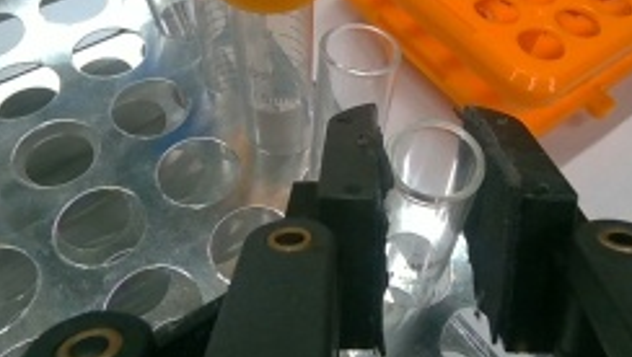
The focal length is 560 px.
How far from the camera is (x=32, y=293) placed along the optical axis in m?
0.12

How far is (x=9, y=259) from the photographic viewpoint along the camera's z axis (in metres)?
0.12

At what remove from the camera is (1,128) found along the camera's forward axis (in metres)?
0.14

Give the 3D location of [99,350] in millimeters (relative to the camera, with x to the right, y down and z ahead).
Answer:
(-23, 18, 64)

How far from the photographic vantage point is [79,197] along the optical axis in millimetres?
127

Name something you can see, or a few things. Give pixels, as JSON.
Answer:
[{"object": "clear uncapped tube", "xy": [433, 213]}]

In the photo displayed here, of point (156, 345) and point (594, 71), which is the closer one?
point (156, 345)

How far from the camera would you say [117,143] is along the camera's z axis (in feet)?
0.44

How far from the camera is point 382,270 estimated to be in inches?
3.30

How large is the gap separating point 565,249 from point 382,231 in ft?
0.08

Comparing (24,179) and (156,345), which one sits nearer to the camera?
(156,345)

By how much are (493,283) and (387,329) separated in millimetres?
20

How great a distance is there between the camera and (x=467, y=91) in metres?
0.22

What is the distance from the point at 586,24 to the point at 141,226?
0.18 metres

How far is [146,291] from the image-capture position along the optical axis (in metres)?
0.12

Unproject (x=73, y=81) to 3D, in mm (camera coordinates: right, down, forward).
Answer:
(-60, -25, 145)

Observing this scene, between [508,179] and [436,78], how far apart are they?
0.512 ft

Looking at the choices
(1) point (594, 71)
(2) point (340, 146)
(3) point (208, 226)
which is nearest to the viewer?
(2) point (340, 146)
